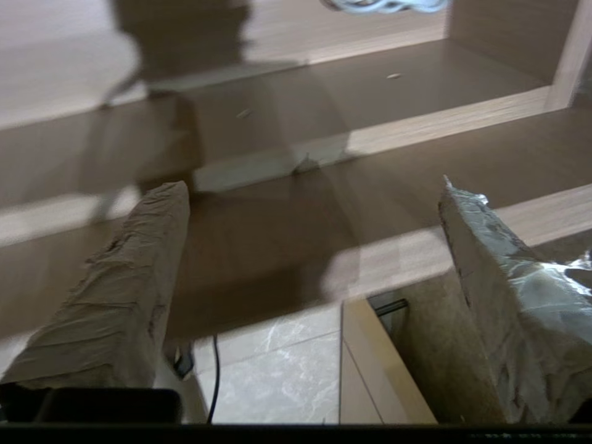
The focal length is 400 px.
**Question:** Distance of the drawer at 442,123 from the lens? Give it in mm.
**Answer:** 225

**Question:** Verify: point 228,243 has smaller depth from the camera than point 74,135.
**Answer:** yes

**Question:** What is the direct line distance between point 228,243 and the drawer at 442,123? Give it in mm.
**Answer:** 139

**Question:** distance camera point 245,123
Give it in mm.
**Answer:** 234

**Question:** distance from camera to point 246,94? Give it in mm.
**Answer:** 266

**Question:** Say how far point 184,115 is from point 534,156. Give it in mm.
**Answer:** 202

